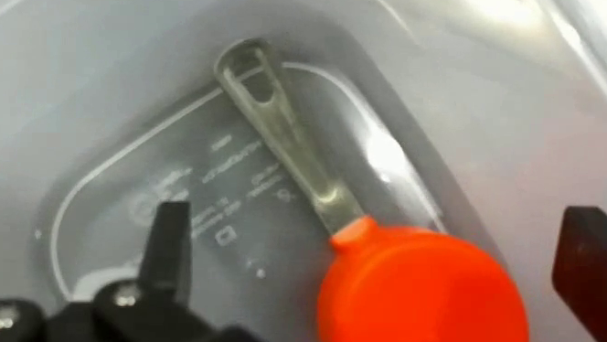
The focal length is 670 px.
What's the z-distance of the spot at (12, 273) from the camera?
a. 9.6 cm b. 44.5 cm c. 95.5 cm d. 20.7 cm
d. 20.7 cm
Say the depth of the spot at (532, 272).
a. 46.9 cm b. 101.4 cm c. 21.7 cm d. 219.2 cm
c. 21.7 cm
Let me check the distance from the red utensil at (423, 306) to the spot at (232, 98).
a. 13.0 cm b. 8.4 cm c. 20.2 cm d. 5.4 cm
b. 8.4 cm
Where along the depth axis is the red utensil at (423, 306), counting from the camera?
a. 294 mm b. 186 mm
b. 186 mm
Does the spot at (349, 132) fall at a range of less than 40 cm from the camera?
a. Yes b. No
a. Yes
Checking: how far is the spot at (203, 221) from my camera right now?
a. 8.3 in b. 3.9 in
a. 8.3 in
